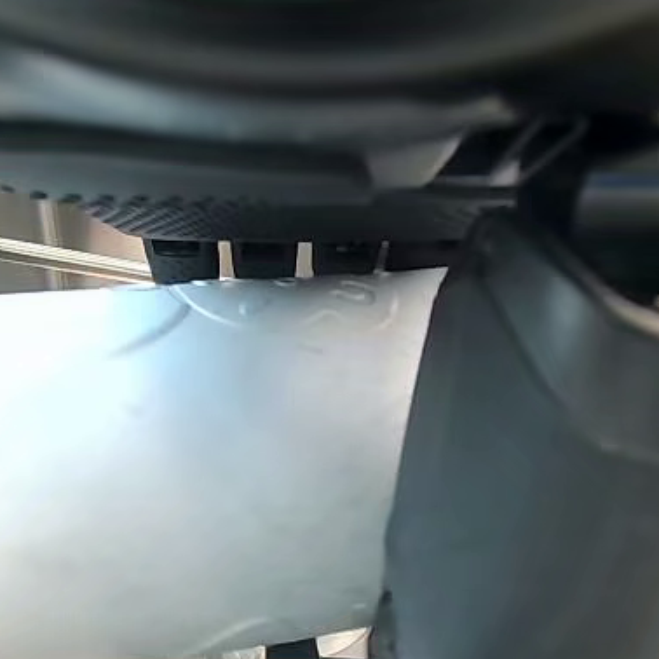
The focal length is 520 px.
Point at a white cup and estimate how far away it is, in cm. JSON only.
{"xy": [147, 485], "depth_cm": 7.4}
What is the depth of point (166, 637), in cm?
8.2
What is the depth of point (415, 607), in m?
0.07
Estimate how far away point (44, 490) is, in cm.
7.4
